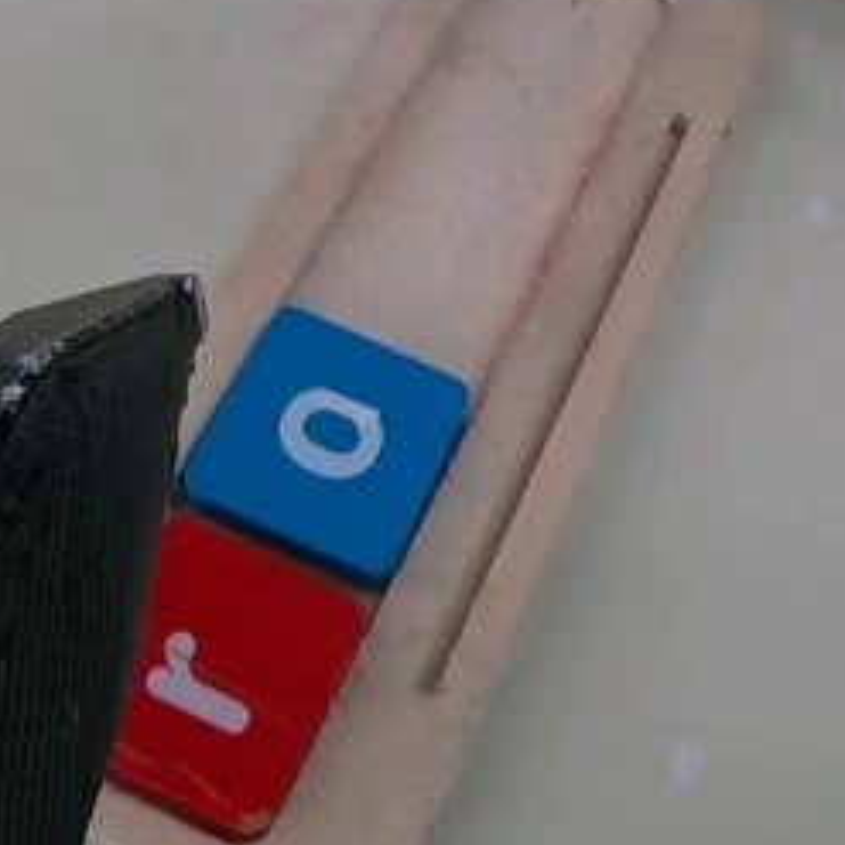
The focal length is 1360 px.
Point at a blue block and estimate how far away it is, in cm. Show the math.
Pixel: (326, 443)
Endpoints: (227, 397), (433, 489)
Apparent span = sqrt((433 - 227)^2 + (489 - 397)^2) = 226 px
Physical span: about 3.1 cm
Distance from the camera = focal length * physical span / apparent span = 1360 * 3.1 / 226 = 18.7 cm
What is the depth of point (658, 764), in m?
0.182
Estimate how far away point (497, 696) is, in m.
0.182
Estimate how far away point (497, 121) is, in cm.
22.4
